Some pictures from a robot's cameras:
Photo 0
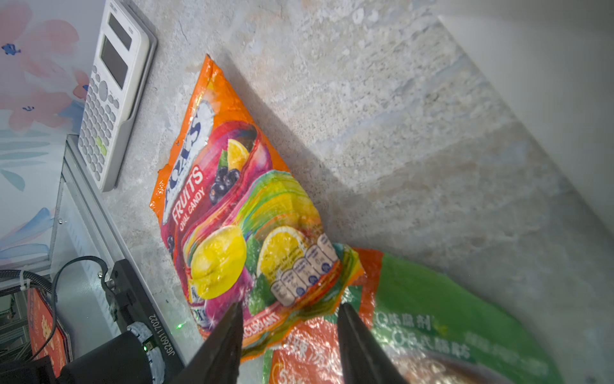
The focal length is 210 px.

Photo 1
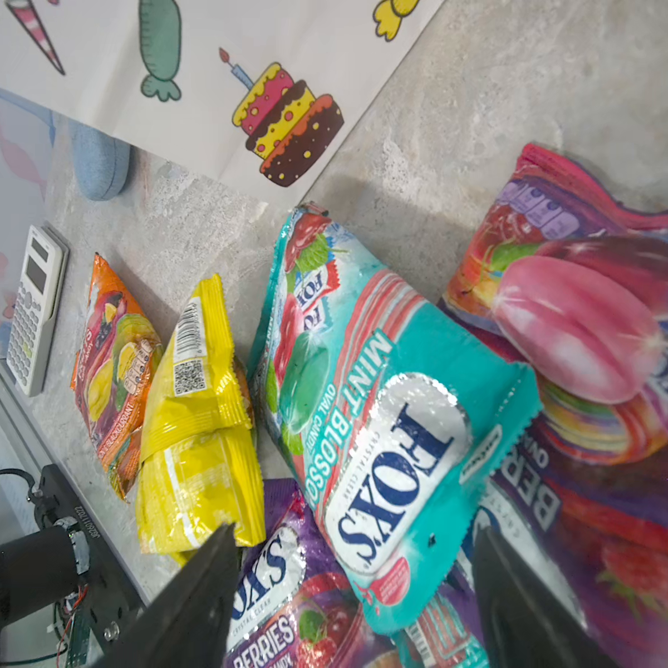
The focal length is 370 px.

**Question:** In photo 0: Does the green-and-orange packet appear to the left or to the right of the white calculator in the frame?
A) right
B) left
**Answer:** A)

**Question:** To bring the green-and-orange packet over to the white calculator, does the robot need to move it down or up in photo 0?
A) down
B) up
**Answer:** B)

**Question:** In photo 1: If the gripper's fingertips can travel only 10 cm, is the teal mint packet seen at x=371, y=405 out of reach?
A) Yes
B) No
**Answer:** B)

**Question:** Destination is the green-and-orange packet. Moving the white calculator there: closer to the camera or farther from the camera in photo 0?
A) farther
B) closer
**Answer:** B)

